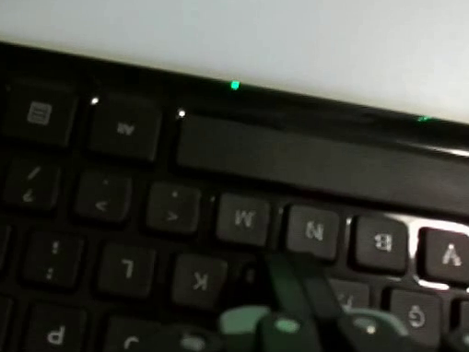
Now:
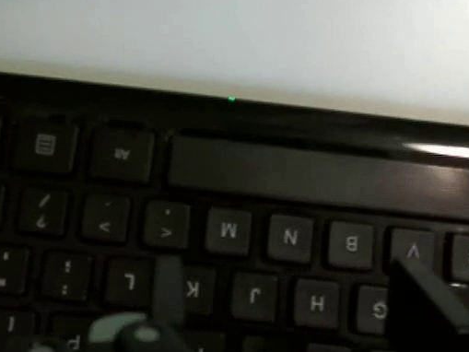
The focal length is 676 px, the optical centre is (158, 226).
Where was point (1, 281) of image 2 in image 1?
out of view
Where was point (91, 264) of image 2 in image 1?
[83, 247]
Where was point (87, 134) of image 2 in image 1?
[86, 107]
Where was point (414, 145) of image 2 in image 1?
[442, 143]
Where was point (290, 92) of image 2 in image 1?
[308, 89]
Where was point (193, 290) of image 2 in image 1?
[200, 283]
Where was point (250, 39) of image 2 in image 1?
[265, 33]
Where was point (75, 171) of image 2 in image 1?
[70, 145]
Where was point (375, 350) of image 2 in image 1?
out of view
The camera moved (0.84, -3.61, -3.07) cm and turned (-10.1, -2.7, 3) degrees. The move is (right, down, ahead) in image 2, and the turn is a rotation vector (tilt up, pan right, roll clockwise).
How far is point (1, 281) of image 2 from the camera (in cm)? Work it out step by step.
Match in image 1: out of view, so can't triangulate
Estimated depth: about 20.1 cm
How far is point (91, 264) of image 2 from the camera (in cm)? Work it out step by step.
Match in image 1: (83, 247)
Lens distortion: small
Without the rotation = (83, 247) rotated by (10.1, 2.7, -3) degrees = (113, 130)
Shift in y = 130 - 264 = -134 px
Pixels from centre = 130 - 226 = -96 px
Depth = (focal length * move down - pixels from centre * move ahead) / shift = (676 * (-3.61) - (-96) * (-3.07)) / (-134) = (-2440.36 - 294.72) / (-134) = -2735.08 / (-134) = 20.4 cm
